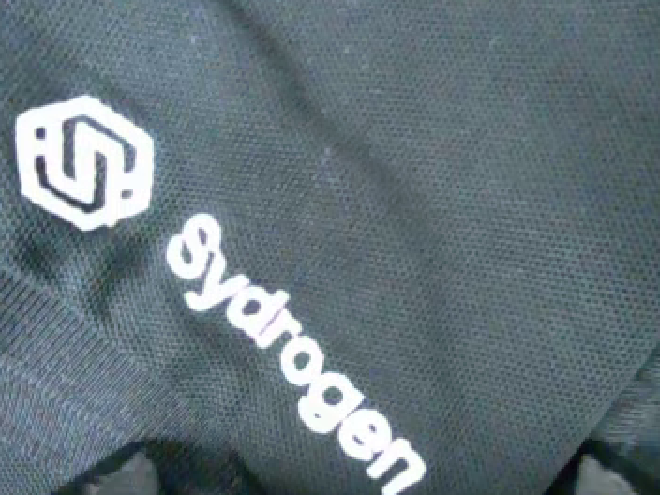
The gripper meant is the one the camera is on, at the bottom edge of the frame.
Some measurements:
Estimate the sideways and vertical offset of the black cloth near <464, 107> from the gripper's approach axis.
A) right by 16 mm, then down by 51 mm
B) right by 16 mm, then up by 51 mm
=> B
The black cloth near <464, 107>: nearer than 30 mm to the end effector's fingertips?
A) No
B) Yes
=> A
